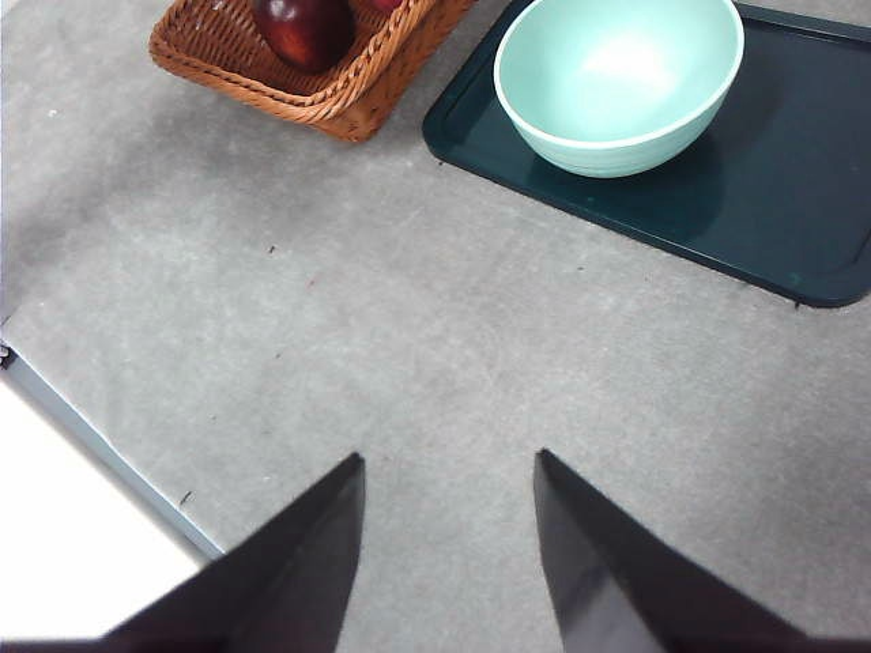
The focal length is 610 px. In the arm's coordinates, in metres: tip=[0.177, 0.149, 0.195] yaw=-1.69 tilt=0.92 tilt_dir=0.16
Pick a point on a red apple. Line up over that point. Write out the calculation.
Red apple: at (309, 33)
Spot straight below the gripper: (578, 576)
Error right in the image: about -0.139 m
Error up in the image: about 0.336 m
Image right, in the arm's axes = (cos(yaw), sin(yaw)) = (cos(-1.69), sin(-1.69)) = (-0.119, -0.993)
Image up, in the arm's axes = (-sin(yaw), cos(yaw)) = (0.993, -0.119)
Move = error right * image right + error up * image up = -0.139 * (-0.119, -0.993) + 0.336 * (0.993, -0.119) = (0.350, 0.098) m
New position = tip + move = (0.177, 0.149) + (0.350, 0.098) = (0.527, 0.247) m
Distance to move = sqrt(0.350^2 + 0.098^2) = 0.363 m
Lined up to begin with (within 0.02 m)? 0.363 >= 0.02, so no
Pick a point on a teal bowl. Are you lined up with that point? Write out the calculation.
Teal bowl: at (609, 85)
Spot straight below the gripper: (578, 576)
Error right in the image: about 0.045 m
Error up in the image: about 0.268 m
Image right, in the arm's axes = (cos(yaw), sin(yaw)) = (cos(-1.69), sin(-1.69)) = (-0.119, -0.993)
Image up, in the arm's axes = (-sin(yaw), cos(yaw)) = (0.993, -0.119)
Move = error right * image right + error up * image up = 0.045 * (-0.119, -0.993) + 0.268 * (0.993, -0.119) = (0.261, -0.077) m
New position = tip + move = (0.177, 0.149) + (0.261, -0.077) = (0.438, 0.072) m
Distance to move = sqrt(0.261^2 + (-0.077)^2) = 0.272 m
Lined up (within 0.02 m)? 0.272 >= 0.02, so no
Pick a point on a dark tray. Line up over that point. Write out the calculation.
Dark tray: at (764, 203)
Spot straight below the gripper: (578, 576)
Error right in the image: about 0.110 m
Error up in the image: about 0.172 m
Image right, in the arm's axes = (cos(yaw), sin(yaw)) = (cos(-1.69), sin(-1.69)) = (-0.119, -0.993)
Image up, in the arm's axes = (-sin(yaw), cos(yaw)) = (0.993, -0.119)
Move = error right * image right + error up * image up = 0.110 * (-0.119, -0.993) + 0.172 * (0.993, -0.119) = (0.158, -0.130) m
New position = tip + move = (0.177, 0.149) + (0.158, -0.130) = (0.335, 0.019) m
Distance to move = sqrt(0.158^2 + (-0.130)^2) = 0.205 m
Lined up to begin with (within 0.02 m)? 0.205 >= 0.02, so no
